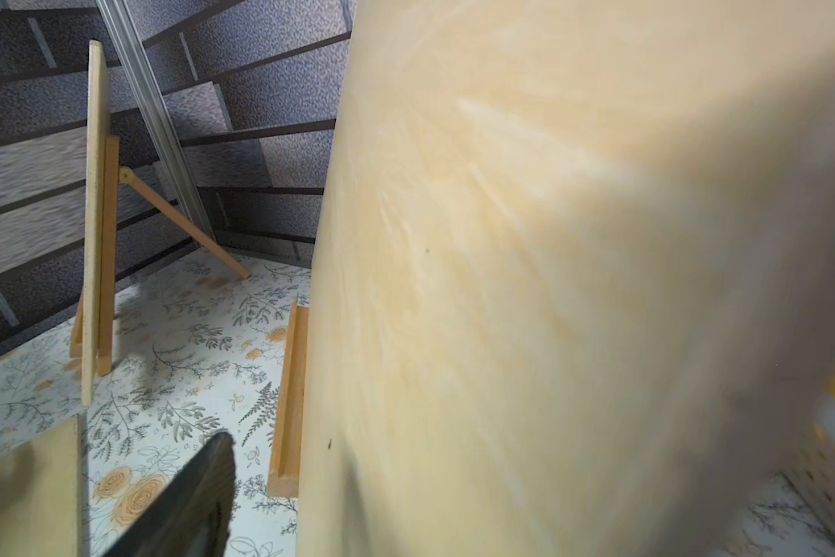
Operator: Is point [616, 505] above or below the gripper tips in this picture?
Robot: below
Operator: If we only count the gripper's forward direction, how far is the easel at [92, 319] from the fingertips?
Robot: 253mm
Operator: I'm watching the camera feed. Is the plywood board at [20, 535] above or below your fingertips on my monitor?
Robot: below
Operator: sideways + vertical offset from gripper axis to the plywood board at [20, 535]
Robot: left 278mm / down 251mm
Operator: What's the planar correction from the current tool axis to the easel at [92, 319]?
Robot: left 286mm / down 164mm
